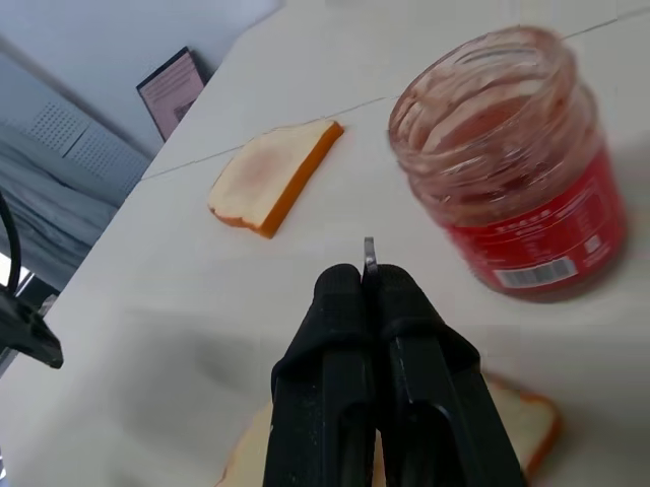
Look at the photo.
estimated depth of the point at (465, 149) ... 4.5 inches
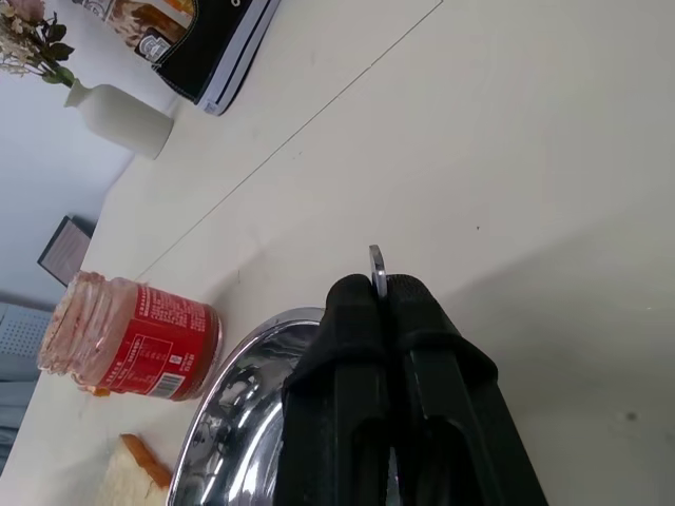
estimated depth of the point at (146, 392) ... 9.1 inches
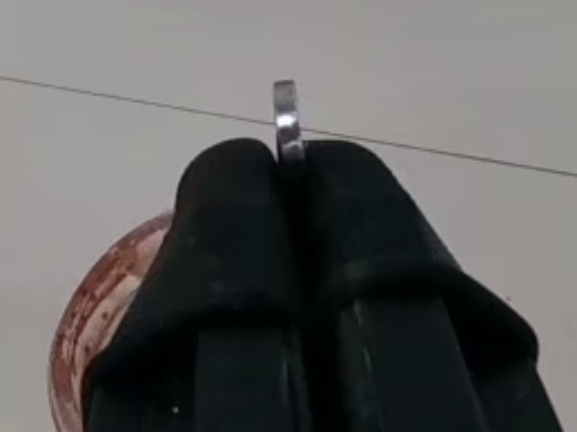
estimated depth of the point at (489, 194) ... 10.2 inches
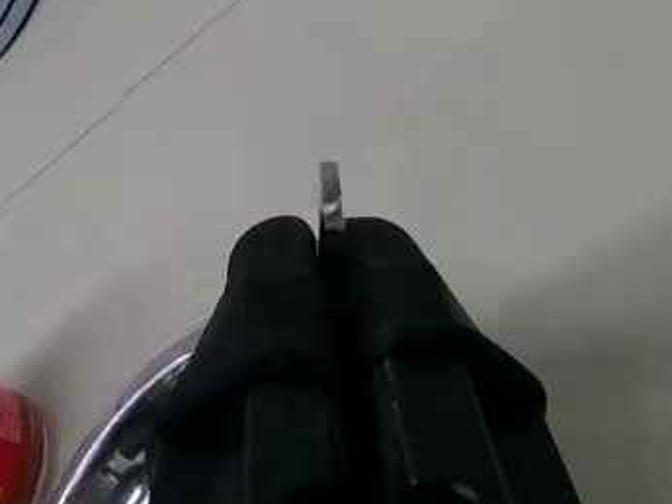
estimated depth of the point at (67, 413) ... 9.7 inches
